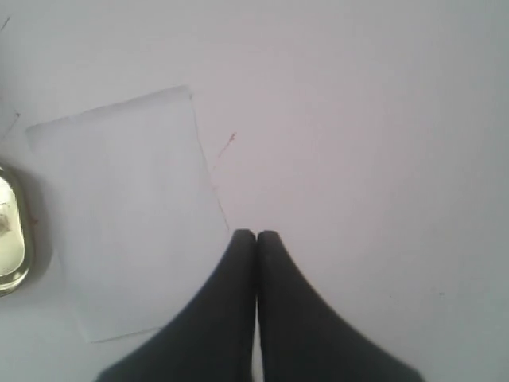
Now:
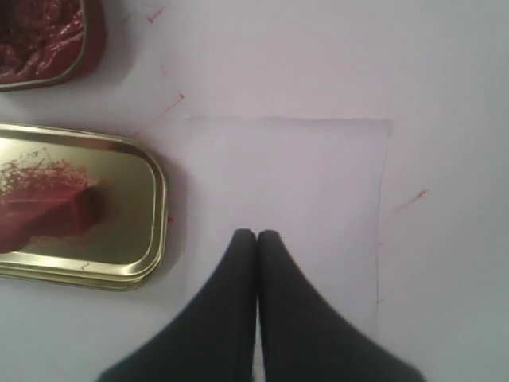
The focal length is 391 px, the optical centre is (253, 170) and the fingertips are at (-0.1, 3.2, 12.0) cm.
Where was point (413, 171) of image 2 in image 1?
[219, 121]
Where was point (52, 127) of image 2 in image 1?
out of view
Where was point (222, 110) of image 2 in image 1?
[53, 115]
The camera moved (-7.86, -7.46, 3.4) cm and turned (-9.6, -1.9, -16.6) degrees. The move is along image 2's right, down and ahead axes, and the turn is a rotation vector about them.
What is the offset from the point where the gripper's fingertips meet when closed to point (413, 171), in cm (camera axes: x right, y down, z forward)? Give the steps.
Match in image 1: (219, 121)
Lens distortion: small
Corrected for the turn = (219, 121) rotated by (9.6, 1.9, 16.6) degrees = (256, 47)
Disparity in x = 256 − 413 = -157 px
Pixels from centre = 256 − 253 = 3 px
Depth = (focal length × move right − pixels from centre × move ahead) / disparity = (391 × (-7.86) − 3 × 3.4) / (-157) = (-3073.26 − 10.2) / (-157) = -3083.46 / (-157) = 19.6 cm
Right of the camera = (x − centre x) × depth / focal length = (413 − 253) × 19.6 / 391 = 8.0 cm
Down from the camera = (y − centre y) × depth / focal length = (171 − 170) × 19.6 / 391 = 0.1 cm
Offset = (right, down, depth) − fingertips = (8.0, 0.1, 19.6) − (-0.1, 3.2, 12.0) = (8.1, -3.1, 7.6) cm
Between the fingers? no
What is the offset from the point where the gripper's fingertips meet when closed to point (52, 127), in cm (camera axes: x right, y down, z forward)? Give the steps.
Match in image 1: out of view, so can't triangulate
Estimated depth ≈ 21.1 cm
Right of the camera = (x − centre x) × depth / focal length = (52 − 253) × 21.1 / 391 = -10.8 cm
Down from the camera = (y − centre y) × depth / focal length = (127 − 170) × 21.1 / 391 = -2.3 cm
Offset = (right, down, depth) − fingertips = (-10.8, -2.3, 21.1) − (-0.1, 3.2, 12.0) = (-10.7, -5.5, 9.1) cm
Between the fingers? no
